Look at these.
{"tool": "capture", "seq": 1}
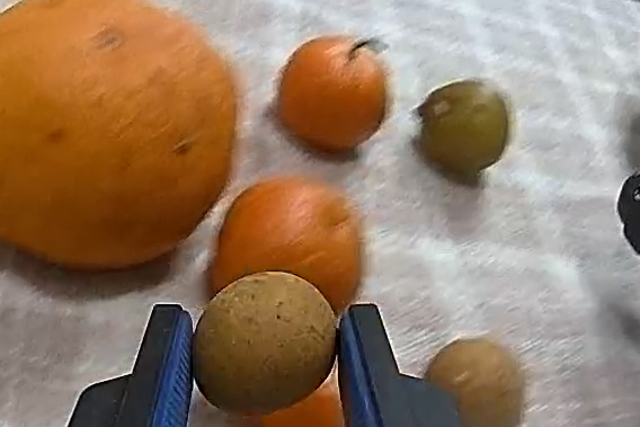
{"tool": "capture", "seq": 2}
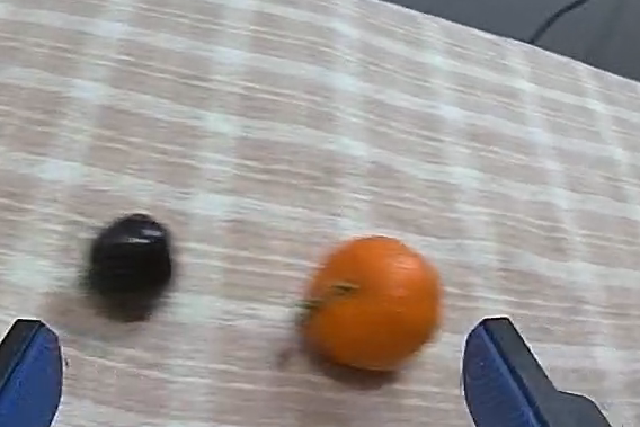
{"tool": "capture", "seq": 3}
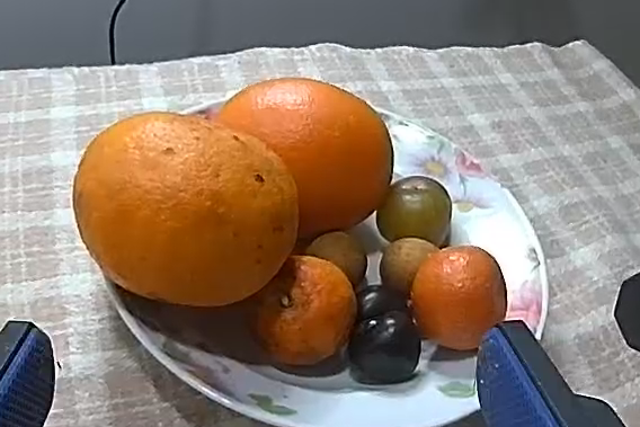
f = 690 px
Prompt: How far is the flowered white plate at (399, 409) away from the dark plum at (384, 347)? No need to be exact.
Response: Somewhere around 23 mm.

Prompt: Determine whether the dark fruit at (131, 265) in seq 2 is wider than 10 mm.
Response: Yes.

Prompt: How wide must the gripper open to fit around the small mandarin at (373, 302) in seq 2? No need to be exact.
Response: It's about 38 mm across.

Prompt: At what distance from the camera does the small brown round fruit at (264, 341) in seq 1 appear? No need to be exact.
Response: 111 mm.

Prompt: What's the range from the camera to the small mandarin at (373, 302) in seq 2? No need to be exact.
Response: The camera is 175 mm from the small mandarin at (373, 302) in seq 2.

